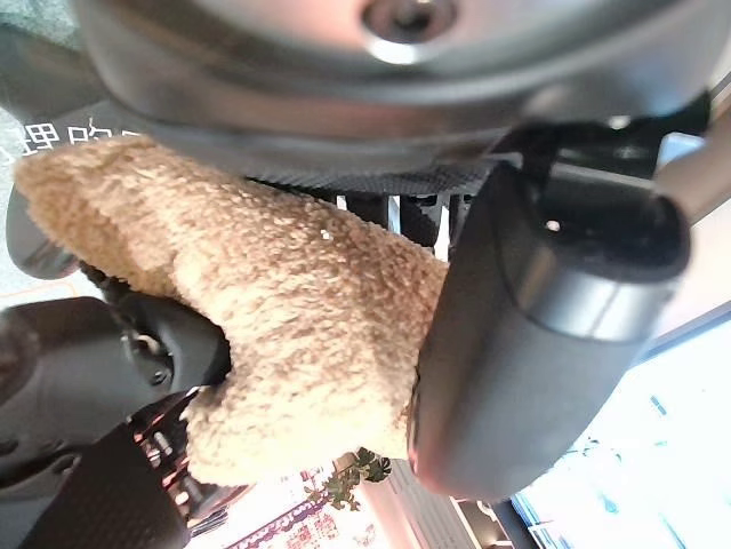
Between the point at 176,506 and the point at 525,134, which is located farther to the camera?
the point at 176,506

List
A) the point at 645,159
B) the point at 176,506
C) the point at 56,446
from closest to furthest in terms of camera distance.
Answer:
1. the point at 645,159
2. the point at 56,446
3. the point at 176,506

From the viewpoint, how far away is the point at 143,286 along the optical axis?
0.091 m

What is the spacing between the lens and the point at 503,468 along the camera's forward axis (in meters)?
0.078

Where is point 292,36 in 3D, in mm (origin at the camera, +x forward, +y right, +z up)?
(43, -11, 31)

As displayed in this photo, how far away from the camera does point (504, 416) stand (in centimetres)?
6.8

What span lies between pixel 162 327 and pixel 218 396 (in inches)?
0.85

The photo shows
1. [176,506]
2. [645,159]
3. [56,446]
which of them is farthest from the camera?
[176,506]

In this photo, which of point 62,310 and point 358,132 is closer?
point 358,132

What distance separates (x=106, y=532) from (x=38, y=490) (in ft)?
0.159

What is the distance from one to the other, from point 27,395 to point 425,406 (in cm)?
8.4

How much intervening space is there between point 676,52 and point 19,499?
0.143 m

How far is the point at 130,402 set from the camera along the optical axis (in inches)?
3.30

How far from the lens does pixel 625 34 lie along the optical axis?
0.040 metres

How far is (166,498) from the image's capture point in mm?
128

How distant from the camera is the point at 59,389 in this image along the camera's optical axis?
0.249 ft

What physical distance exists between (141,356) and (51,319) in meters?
0.020

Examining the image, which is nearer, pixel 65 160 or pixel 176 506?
pixel 65 160

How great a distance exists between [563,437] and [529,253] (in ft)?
0.141

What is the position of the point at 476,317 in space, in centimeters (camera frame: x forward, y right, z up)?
(6.0, 1.6, -0.5)

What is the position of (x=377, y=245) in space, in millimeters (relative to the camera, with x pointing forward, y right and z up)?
(82, -1, 10)

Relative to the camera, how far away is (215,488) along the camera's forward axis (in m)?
0.134

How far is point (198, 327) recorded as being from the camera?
8.4 cm
